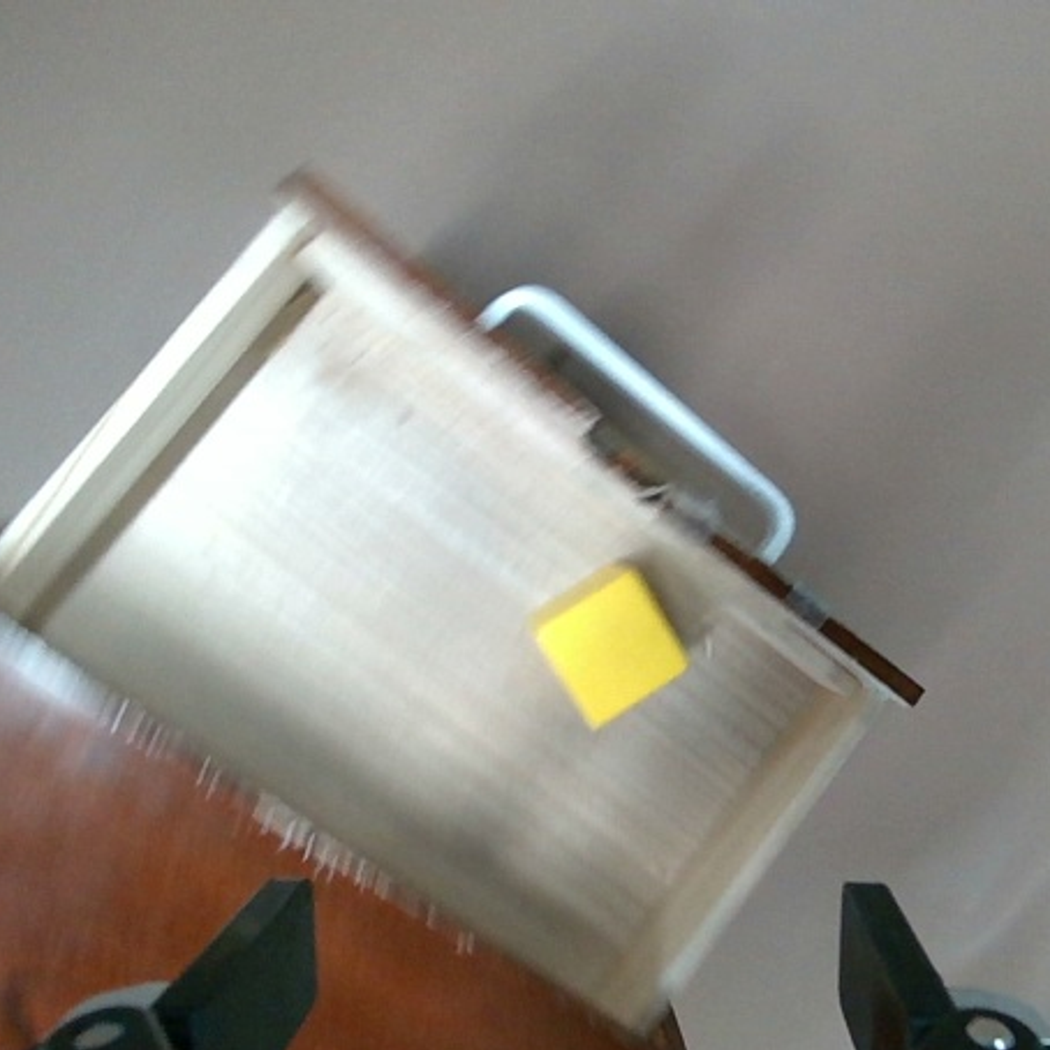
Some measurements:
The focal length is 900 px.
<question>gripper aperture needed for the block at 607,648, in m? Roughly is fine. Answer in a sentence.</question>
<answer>The block at 607,648 is approximately 0.05m in width.</answer>
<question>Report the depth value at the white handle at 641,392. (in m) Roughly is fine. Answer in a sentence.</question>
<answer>In this image, the depth of the white handle at 641,392 is roughly 0.41m.</answer>
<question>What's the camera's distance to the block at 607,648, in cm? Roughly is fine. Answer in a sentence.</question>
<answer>From the viewpoint of this photo, the block at 607,648 is 38cm away.</answer>
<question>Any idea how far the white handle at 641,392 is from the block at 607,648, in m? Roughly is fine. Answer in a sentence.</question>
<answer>The straight-line distance between the white handle at 641,392 and the block at 607,648 is 0.12m.</answer>
